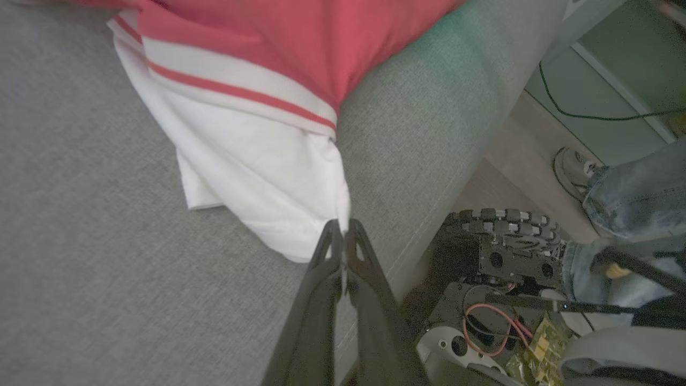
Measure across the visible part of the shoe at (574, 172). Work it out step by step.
Actual size ≈ 11.7 cm
Edge pixels: (553, 158), (589, 182)
Size in the image = √((589 − 553)² + (182 − 158)²) = 43 px
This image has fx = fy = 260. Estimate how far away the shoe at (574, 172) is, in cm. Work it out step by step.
Depth = focal length × actual size / size in the image = 260 × 11.7 / 43 = 70.7 cm
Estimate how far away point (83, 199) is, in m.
0.12
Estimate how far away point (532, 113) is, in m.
0.71
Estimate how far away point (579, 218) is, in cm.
66.9
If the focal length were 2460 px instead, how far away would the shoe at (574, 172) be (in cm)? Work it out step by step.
Depth = focal length × actual size / size in the image = 2460 × 11.7 / 43 = 669.3 cm
